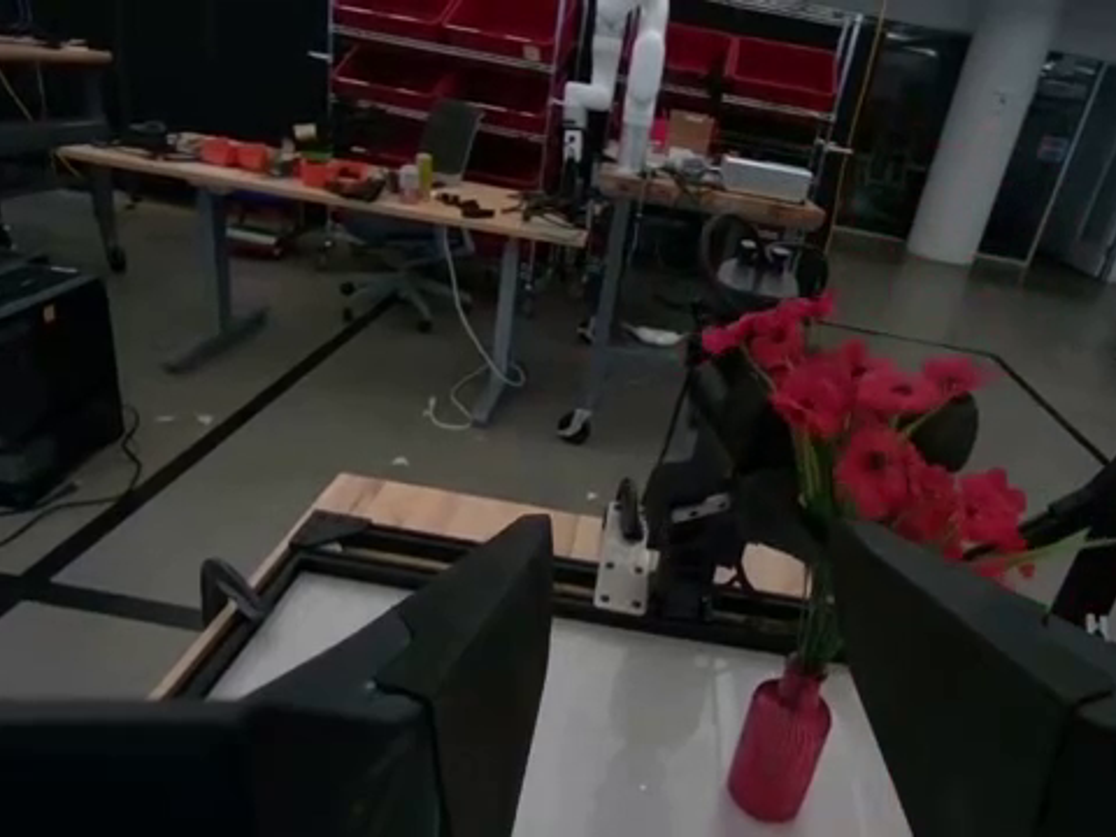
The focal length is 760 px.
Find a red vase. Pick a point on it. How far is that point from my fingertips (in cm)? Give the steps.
Where the fingertips would meet: at (702, 557), depth ≈ 11.0 cm
Red vase: at (784, 731), depth ≈ 52.8 cm
Ahead = object depth - fingertip depth = 52.8 - 11.0 = 41.8 cm
Right of the fingertips ≈ 9.7 cm
Down from the fingertips ≈ 19.6 cm
Straight-line distance = √(ahead² + right² + down²) = √(41.8² + 9.7² + 19.6²) = 47.2 cm
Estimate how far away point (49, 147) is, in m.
3.137
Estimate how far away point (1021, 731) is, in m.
0.064
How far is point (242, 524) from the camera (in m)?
2.157
